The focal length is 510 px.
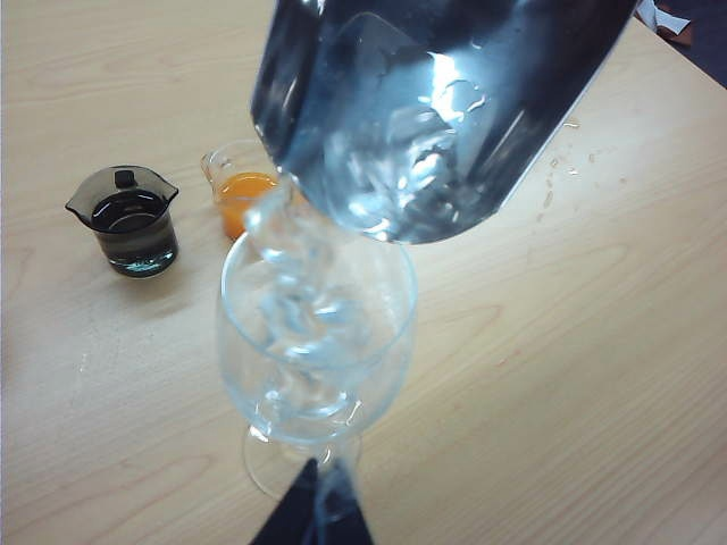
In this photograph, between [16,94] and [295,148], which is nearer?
[295,148]

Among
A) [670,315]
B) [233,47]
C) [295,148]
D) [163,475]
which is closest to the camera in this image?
[295,148]

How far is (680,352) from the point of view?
1.371ft

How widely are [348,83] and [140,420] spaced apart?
26.4cm

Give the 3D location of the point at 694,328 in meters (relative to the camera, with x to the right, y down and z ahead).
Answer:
(0.268, 0.046, 0.432)

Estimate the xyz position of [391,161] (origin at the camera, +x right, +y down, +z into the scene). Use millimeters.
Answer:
(6, -37, 169)

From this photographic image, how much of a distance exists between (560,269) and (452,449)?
0.622ft

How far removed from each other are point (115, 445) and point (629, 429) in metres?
0.348

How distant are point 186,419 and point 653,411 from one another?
0.332 metres

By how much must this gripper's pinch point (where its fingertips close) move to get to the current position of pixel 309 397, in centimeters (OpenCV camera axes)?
(-3.4, 4.6, 25.5)

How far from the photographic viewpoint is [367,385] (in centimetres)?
36.2

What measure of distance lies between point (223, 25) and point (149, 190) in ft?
0.940

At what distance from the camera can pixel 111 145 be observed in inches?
17.48

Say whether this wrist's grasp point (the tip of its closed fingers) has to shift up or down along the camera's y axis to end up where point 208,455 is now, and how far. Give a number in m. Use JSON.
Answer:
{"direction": "down", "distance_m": 0.075}

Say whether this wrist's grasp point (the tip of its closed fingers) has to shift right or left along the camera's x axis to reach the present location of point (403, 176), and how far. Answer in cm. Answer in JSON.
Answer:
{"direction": "right", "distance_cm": 1.9}

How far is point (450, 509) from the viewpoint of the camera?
32.7 cm

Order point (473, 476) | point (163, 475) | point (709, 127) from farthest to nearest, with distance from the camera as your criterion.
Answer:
1. point (709, 127)
2. point (473, 476)
3. point (163, 475)

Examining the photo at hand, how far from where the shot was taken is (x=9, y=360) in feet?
1.099

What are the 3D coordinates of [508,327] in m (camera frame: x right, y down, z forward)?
(0.106, 0.042, 0.406)

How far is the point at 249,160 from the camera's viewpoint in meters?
0.411

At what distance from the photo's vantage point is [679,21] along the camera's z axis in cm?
224.6

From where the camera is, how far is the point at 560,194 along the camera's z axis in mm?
494

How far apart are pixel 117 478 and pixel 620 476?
0.326 m

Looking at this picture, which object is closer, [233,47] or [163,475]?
[163,475]

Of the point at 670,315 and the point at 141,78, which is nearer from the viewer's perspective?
the point at 670,315

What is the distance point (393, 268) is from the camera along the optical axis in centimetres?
41.5

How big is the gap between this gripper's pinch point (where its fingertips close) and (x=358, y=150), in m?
0.108
